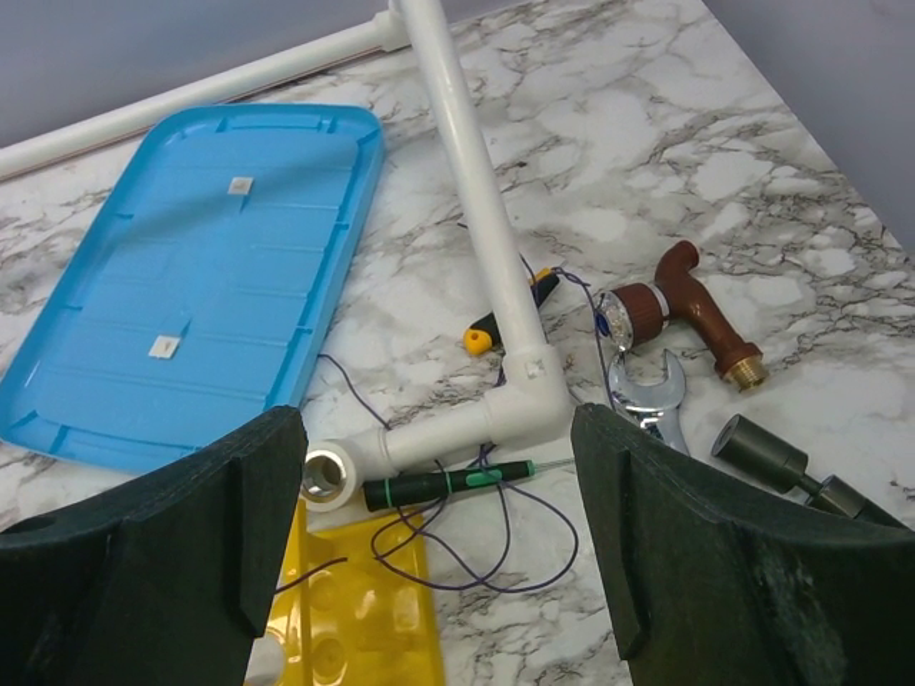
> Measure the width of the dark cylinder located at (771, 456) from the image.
2.4 centimeters
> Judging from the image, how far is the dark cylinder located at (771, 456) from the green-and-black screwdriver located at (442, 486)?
17.8 centimeters
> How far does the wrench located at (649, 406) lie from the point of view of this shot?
33.4 centimeters
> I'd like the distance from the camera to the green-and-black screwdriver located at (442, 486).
32.2 centimeters
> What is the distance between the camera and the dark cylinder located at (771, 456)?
29.4 centimeters
